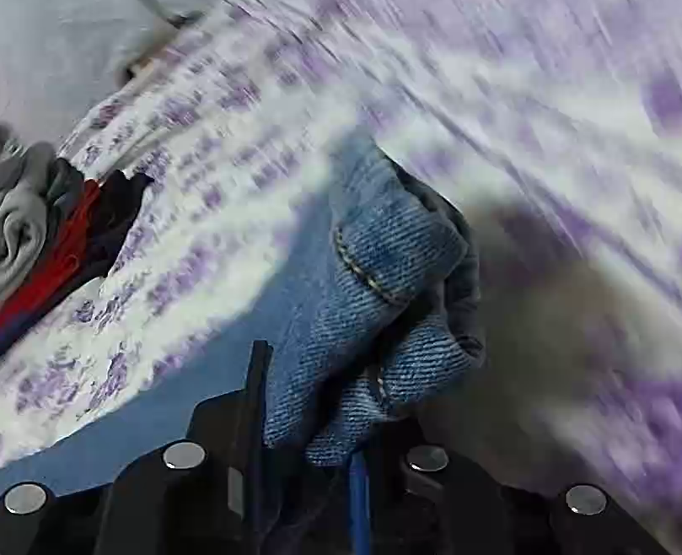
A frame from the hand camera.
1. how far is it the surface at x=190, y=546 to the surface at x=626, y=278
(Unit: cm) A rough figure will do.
13 centimetres
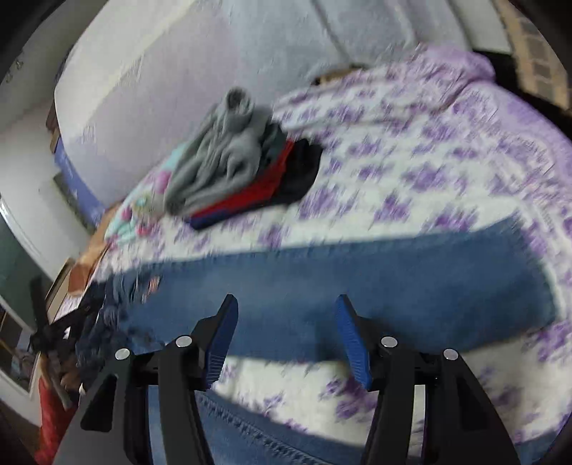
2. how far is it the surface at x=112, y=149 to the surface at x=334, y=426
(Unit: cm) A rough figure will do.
123 centimetres
